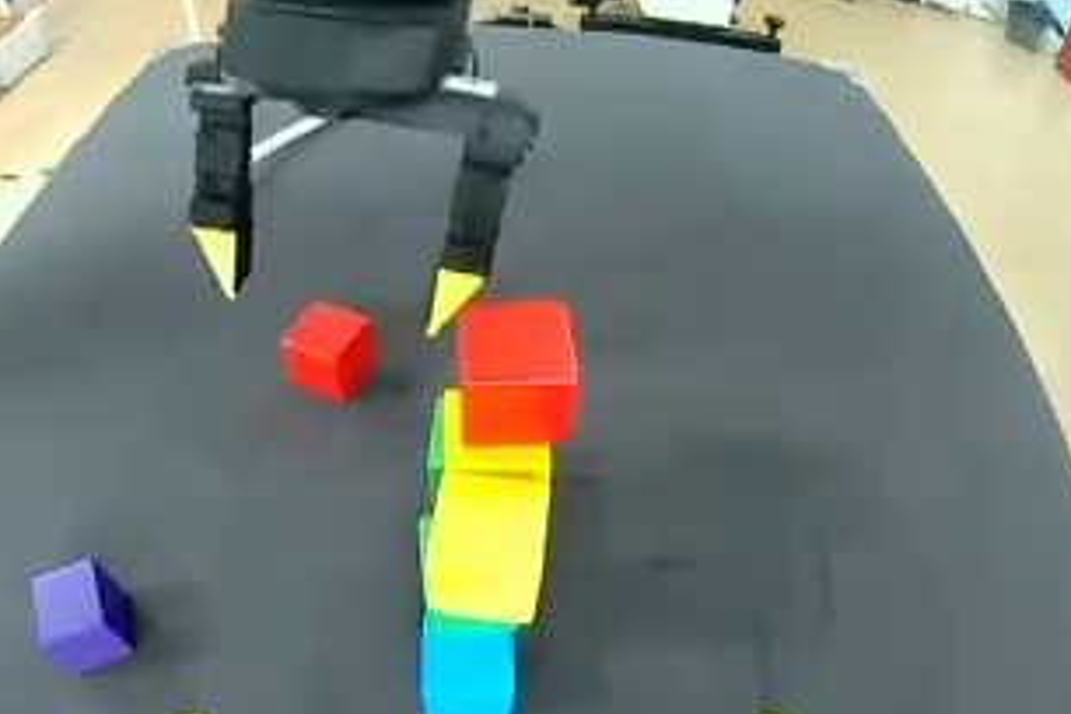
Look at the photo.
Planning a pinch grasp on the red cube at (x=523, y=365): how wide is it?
29 mm
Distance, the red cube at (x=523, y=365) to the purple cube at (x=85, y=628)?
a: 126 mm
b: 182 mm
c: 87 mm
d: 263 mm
b
